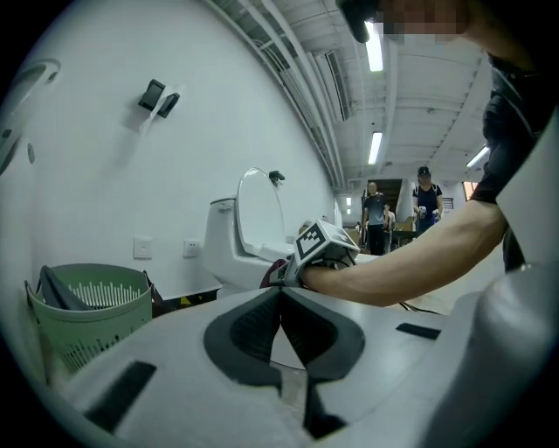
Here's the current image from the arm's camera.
Which is closer: the surface at 242,125, the surface at 301,220?
the surface at 242,125
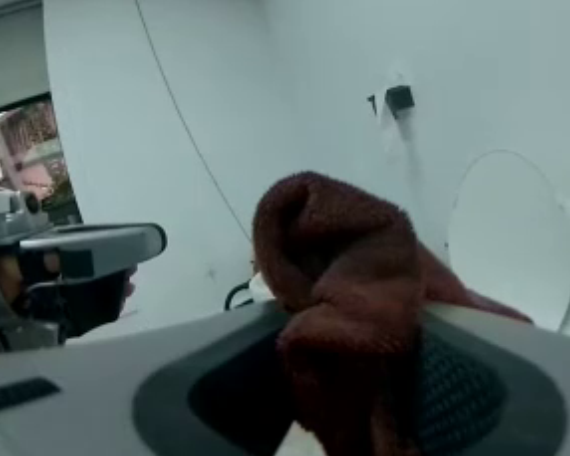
Which is closer: the surface at 120,0, the surface at 409,291?
the surface at 409,291
